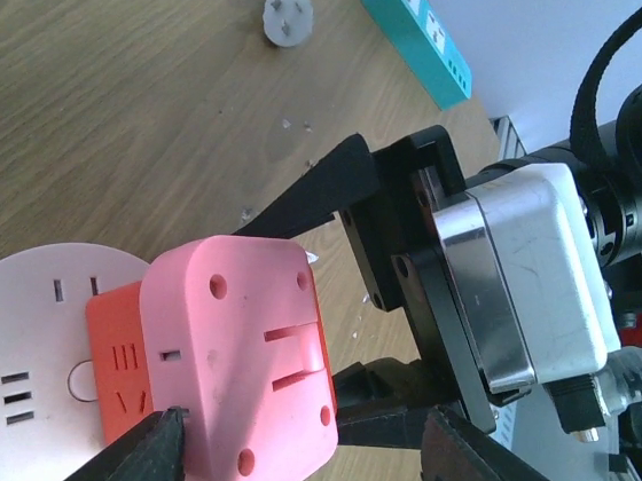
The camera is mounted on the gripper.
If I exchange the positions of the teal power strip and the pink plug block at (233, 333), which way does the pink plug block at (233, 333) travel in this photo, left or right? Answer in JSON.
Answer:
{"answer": "right"}
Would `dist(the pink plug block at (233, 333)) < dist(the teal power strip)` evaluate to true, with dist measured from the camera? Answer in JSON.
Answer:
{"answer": "yes"}
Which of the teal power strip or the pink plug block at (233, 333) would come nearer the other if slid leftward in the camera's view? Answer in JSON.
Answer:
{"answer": "the teal power strip"}
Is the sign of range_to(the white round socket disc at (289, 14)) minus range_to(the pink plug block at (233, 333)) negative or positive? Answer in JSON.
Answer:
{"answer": "positive"}
